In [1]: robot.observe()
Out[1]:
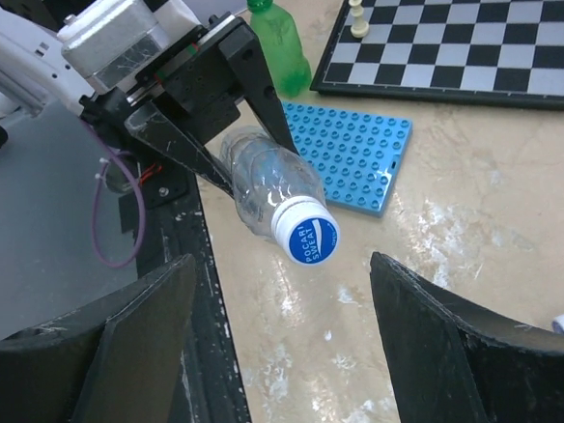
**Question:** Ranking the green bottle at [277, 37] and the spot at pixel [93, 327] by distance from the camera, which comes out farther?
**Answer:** the green bottle at [277, 37]

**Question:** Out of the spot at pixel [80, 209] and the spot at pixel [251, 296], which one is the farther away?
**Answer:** the spot at pixel [80, 209]

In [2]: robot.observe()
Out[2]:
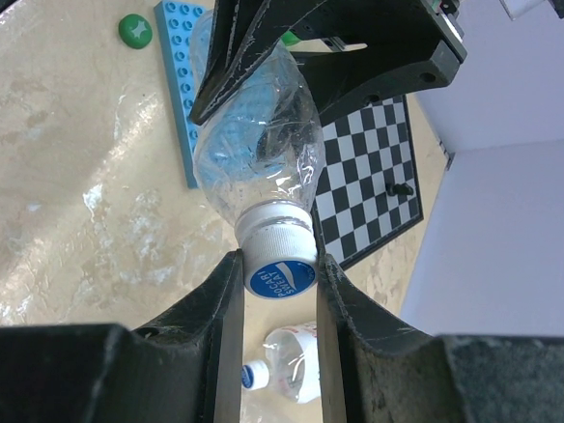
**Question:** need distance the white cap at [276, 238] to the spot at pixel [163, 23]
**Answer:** 33.2cm

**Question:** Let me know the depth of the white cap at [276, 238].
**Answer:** 14.0cm

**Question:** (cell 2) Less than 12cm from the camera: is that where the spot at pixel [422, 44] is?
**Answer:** no

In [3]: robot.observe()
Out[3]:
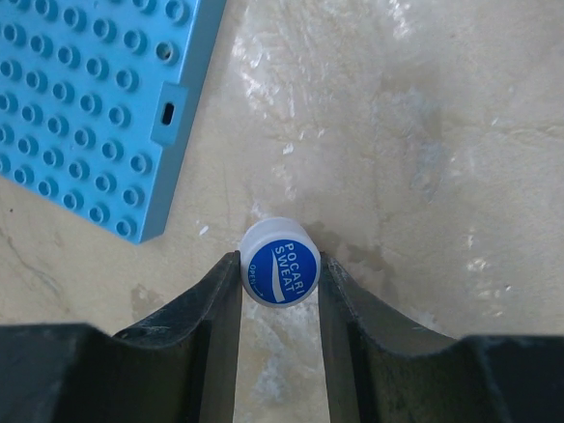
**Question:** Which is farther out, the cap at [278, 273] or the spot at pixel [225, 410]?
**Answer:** the cap at [278, 273]

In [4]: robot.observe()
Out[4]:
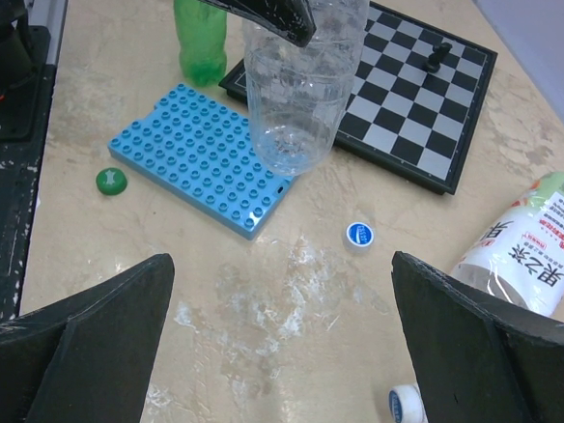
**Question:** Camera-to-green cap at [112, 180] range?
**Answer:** 39.6cm

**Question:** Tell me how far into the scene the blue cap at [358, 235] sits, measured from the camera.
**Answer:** 39.5cm

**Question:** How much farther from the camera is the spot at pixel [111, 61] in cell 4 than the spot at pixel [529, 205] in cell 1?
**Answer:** 11.4cm

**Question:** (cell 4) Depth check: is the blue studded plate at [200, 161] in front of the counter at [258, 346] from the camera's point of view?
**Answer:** no

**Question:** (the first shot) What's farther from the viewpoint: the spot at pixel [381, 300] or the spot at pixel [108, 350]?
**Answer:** the spot at pixel [381, 300]

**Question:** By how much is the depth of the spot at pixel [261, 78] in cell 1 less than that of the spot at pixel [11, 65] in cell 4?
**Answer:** 19.0cm

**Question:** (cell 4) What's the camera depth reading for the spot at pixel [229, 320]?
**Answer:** 34.9cm

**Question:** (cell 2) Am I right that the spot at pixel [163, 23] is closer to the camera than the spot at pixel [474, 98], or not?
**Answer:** yes

